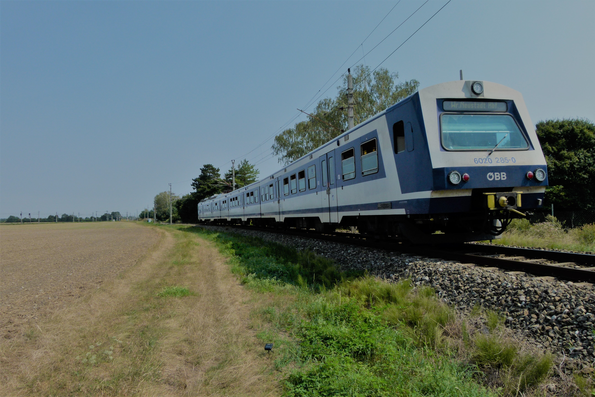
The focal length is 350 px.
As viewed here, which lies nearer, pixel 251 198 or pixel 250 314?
pixel 250 314

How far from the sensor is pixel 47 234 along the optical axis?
39500 millimetres

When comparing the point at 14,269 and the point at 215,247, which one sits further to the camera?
the point at 215,247

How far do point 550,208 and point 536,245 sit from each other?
17.6 m

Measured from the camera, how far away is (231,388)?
3.25m

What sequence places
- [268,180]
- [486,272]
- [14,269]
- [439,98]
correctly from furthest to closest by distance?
[268,180]
[14,269]
[439,98]
[486,272]

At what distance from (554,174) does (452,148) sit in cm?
2533

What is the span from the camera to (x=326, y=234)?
1379 centimetres

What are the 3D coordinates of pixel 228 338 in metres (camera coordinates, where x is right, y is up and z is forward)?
(-0.87, -1.77, 4.39)

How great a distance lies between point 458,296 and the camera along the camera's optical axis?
4.89m

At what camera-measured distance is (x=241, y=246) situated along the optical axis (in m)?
13.7

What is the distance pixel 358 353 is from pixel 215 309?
2.82m

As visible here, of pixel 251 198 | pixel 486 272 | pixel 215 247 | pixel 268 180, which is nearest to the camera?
pixel 486 272

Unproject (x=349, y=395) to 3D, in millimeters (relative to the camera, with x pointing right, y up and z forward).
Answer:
(440, -1656, 2922)

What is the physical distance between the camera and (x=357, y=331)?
4230 millimetres

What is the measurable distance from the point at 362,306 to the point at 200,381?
9.05 ft

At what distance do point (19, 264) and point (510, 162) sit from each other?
53.9 feet

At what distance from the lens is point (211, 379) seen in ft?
11.1

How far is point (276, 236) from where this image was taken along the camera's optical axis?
16000 mm

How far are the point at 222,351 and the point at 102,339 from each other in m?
1.71

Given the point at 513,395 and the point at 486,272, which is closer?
the point at 513,395

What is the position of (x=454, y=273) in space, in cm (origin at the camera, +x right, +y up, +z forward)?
(249, -119, 550)

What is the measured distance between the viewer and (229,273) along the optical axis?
895 cm
